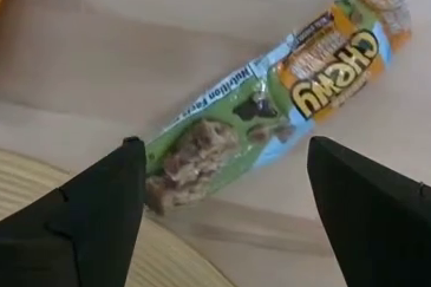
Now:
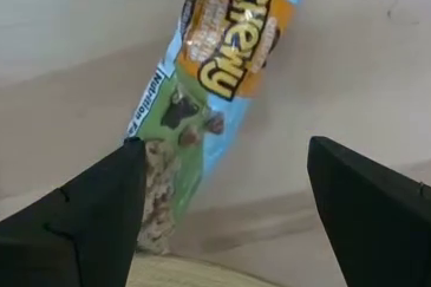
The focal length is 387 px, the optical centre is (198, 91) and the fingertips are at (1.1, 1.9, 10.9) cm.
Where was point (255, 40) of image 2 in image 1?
[349, 82]
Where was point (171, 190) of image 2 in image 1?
[219, 170]
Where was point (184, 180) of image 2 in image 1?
[234, 166]
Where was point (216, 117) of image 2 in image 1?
[289, 128]
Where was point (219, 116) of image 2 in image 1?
[291, 128]
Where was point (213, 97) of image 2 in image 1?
[295, 111]
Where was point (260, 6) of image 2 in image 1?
[365, 57]
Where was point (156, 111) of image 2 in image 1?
[232, 99]
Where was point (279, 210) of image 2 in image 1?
[272, 225]
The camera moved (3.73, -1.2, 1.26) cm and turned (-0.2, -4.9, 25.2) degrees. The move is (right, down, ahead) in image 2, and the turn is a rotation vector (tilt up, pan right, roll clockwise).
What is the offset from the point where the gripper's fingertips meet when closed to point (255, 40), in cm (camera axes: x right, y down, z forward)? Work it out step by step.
Same point in image 1: (349, 82)
Lens distortion: small
Without the rotation = (349, 82) rotated by (0.2, 4.9, -25.2) degrees = (368, 7)
Shift in x = 368 - 255 = 113 px
Pixels from centre = 368 - 198 = 170 px
Depth = (focal length * move right - pixels from centre * move ahead) / shift = (387 * 3.73 - 170 * 1.26) / 113 = (1443.51 - 214.2) / 113 = 1229.31 / 113 = 10.9 cm
Right of the camera = (x - centre x) * depth / focal length = (255 - 198) * 10.9 / 387 = 1.6 cm
Down from the camera = (y - centre y) * depth / focal length = (40 - 91) * 10.9 / 387 = -1.4 cm
From the fingertips = (right, down, depth) - fingertips = (1.6, -1.4, 10.9) - (1.1, 1.9, 10.9) = (0.5, -3.3, 0.0) cm
Between the fingers? no
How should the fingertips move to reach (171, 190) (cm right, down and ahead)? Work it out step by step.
Same point in image 1: (219, 170)
Lens distortion: small
Without the rotation = (219, 170) rotated by (0.2, 4.9, -25.2) degrees = (283, 146)
Shift in x = 283 - 171 = 112 px
Pixels from centre = 283 - 198 = 85 px
Depth = (focal length * move right - pixels from centre * move ahead) / shift = (387 * 3.73 - 85 * 1.26) / 112 = (1443.51 - 107.1) / 112 = 1336.41 / 112 = 11.9 cm
Right of the camera = (x - centre x) * depth / focal length = (171 - 198) * 11.9 / 387 = -0.8 cm
Down from the camera = (y - centre y) * depth / focal length = (190 - 91) * 11.9 / 387 = 3.0 cm
From the fingertips = (right, down, depth) - fingertips = (-0.8, 3.0, 11.9) - (1.1, 1.9, 10.9) = (-1.9, 1.1, 1.0) cm
Between the fingers? maybe
